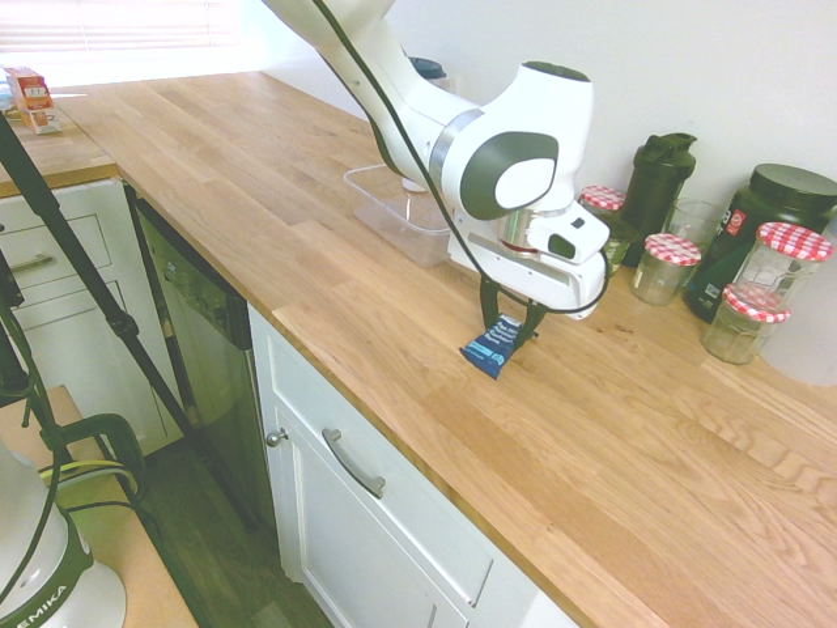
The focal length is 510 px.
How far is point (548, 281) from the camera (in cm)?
58.3
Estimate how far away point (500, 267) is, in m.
0.621
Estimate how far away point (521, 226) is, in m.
0.543
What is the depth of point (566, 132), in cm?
47.7
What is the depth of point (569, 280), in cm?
56.7
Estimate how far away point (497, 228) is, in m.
0.567
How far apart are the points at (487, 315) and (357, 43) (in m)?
0.380
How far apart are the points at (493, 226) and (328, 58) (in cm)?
25.1
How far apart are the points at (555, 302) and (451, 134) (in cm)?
24.0
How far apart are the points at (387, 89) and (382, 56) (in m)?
0.031
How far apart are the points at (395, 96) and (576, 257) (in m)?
0.241
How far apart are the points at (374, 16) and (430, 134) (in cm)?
15.9
